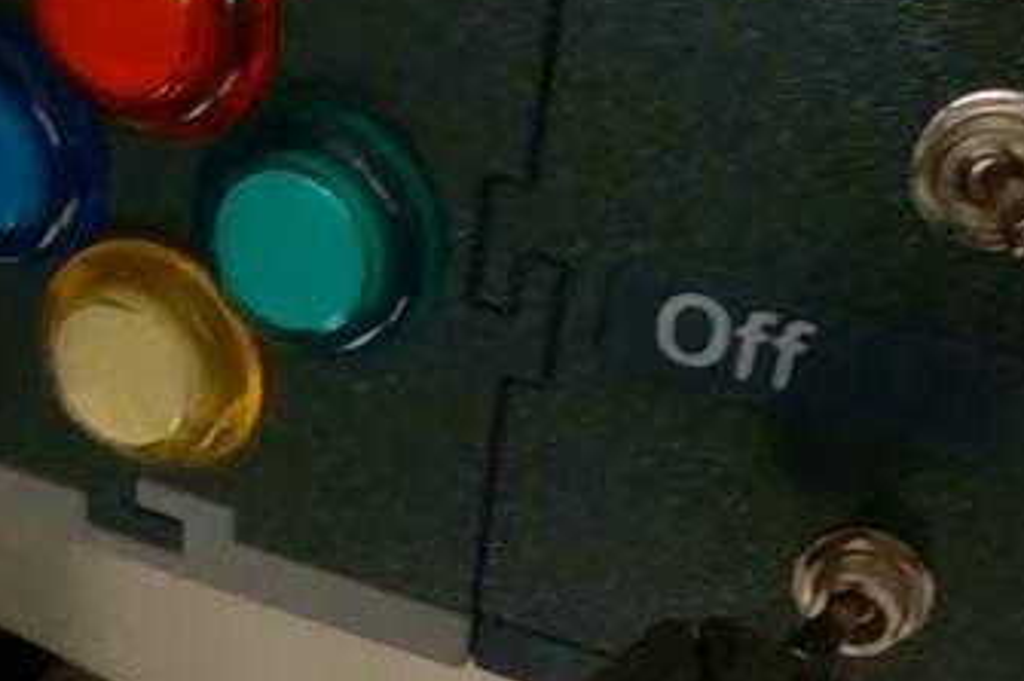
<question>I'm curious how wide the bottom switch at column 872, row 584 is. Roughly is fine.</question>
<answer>0.02 m</answer>
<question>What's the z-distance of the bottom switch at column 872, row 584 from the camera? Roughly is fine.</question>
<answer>0.16 m</answer>
